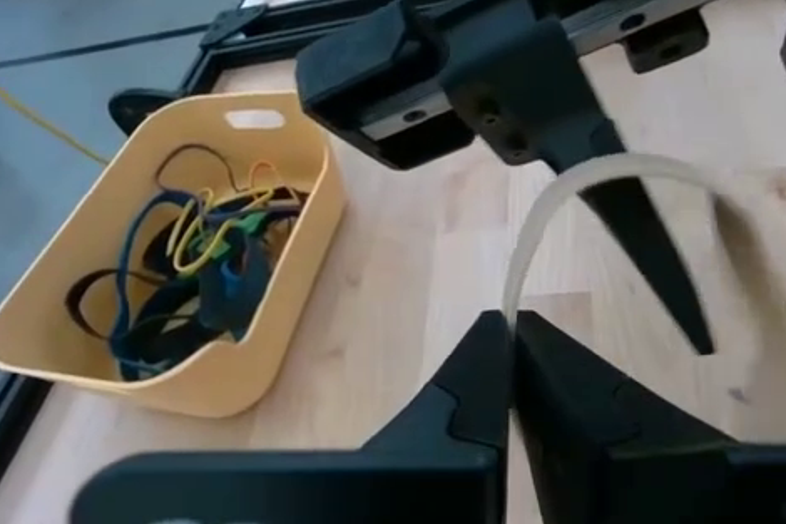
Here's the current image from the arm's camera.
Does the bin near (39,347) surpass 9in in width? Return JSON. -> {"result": false}
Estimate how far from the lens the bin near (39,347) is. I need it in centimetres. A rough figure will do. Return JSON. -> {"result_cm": 29}
